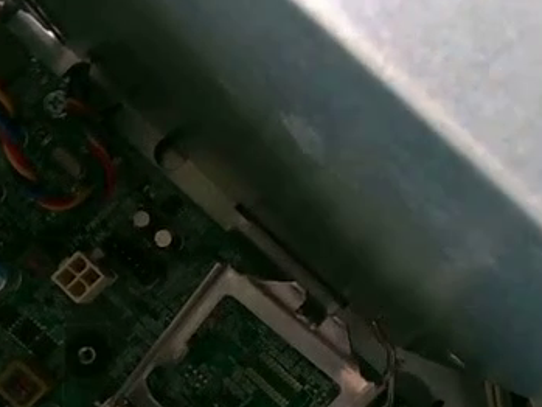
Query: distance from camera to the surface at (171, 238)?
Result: 16.9 centimeters
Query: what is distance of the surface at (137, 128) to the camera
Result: 19.2 centimeters
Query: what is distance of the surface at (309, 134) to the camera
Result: 6.3 centimeters
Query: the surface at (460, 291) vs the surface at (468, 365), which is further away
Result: The surface at (468, 365)
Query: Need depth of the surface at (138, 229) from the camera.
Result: 17.8 centimeters
